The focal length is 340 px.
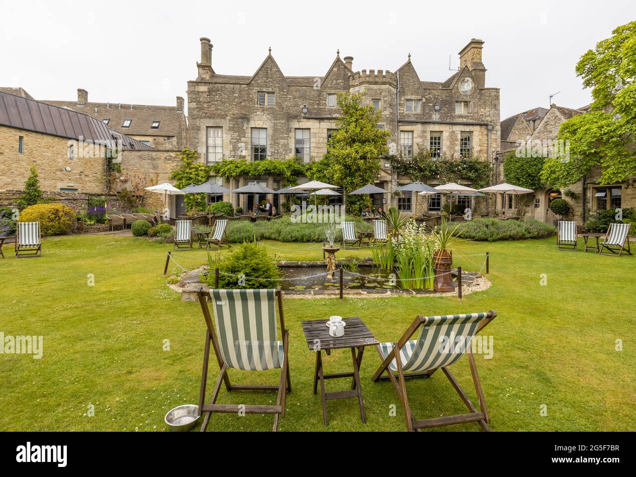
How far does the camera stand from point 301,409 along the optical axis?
3190mm

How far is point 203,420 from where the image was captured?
9.86 feet

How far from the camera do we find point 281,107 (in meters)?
23.2

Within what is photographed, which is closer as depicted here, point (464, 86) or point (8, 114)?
point (8, 114)

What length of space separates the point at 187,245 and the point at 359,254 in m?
7.16

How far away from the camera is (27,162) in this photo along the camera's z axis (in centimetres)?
1954

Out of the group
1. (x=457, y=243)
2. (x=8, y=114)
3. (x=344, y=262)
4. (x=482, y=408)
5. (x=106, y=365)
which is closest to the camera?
(x=482, y=408)

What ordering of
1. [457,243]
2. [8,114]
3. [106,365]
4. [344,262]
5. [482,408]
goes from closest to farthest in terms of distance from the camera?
1. [482,408]
2. [106,365]
3. [344,262]
4. [457,243]
5. [8,114]

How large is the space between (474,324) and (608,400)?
1781 mm

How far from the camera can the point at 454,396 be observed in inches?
135

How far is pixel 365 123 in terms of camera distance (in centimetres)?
2092

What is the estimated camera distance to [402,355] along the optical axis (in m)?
3.32

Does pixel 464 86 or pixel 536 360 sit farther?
pixel 464 86

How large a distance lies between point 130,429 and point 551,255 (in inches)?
497

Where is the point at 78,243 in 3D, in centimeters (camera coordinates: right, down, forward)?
(-995, 21, 1412)

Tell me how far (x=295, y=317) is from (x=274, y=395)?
210cm

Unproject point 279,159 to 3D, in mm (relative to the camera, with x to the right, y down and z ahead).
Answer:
(-2631, -5379, 23106)

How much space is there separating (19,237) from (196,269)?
7136 millimetres

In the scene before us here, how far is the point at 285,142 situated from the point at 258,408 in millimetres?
21932

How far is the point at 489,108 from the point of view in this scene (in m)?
24.7

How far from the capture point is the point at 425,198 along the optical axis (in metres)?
23.7

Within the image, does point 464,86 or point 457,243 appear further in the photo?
point 464,86

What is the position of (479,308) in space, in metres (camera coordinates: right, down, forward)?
(2.83, 1.22, 5.96)
